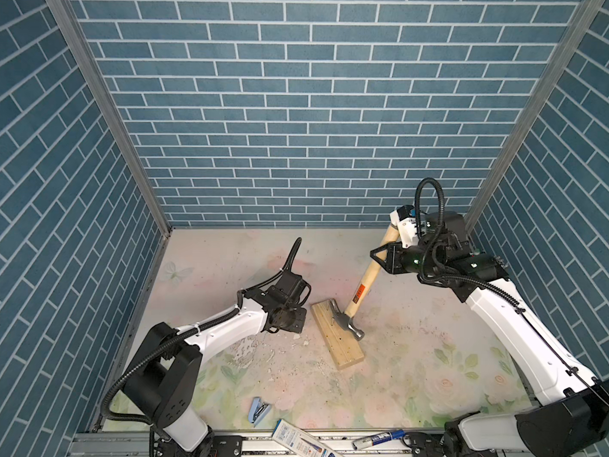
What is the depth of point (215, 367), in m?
0.891
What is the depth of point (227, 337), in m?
0.538
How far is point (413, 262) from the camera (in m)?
0.642
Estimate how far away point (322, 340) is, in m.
0.938
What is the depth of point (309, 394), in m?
0.843
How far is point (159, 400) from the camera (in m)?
0.441
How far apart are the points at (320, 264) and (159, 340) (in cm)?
72.2
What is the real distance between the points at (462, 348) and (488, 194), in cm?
57.4
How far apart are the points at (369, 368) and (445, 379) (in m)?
0.208
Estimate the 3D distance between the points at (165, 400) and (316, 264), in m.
0.754
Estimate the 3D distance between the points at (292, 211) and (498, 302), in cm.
84.0
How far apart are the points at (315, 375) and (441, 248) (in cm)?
50.7
